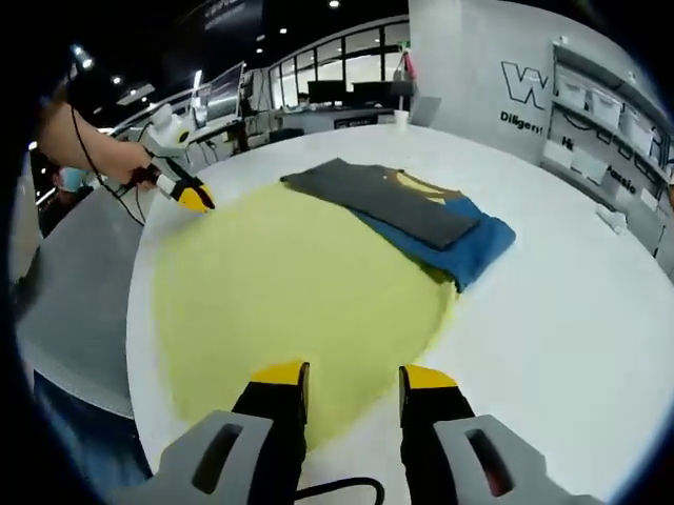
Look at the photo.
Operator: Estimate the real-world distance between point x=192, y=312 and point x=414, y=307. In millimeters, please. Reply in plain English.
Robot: In the real scene, point x=192, y=312 and point x=414, y=307 are separated by 206 millimeters, point to point.
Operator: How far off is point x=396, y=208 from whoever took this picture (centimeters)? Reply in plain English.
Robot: Point x=396, y=208 is at a depth of 28.1 centimeters.
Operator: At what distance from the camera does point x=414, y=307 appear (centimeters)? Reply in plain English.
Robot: From where the picture was taken, point x=414, y=307 is about 17.3 centimeters away.
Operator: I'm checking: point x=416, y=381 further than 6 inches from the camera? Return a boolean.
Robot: False
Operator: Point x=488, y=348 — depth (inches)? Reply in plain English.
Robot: Along the camera's viewing axis, point x=488, y=348 is 5.5 inches out.
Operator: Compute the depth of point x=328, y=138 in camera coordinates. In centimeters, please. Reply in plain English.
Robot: From the lens, point x=328, y=138 is about 68.8 centimeters away.
